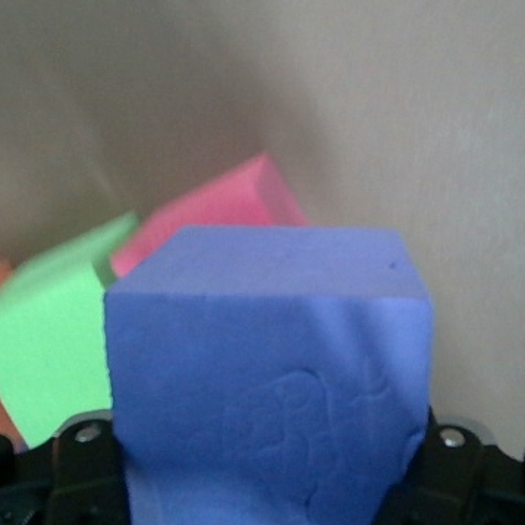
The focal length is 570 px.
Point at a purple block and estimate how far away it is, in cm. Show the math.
Location: (269, 348)
Edges: (112, 379), (427, 379)
Apparent size = 427 − 112 = 315 px
Physical size ≈ 5.6 cm
Distance = focal length × physical size ÷ apparent size = 570 × 5.6 ÷ 315 = 10.1 cm
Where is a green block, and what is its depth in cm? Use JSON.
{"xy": [34, 338], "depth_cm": 20.9}
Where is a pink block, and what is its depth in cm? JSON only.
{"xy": [252, 195], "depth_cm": 19.6}
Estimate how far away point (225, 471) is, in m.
0.103
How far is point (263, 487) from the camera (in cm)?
10.3
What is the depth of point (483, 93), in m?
0.246
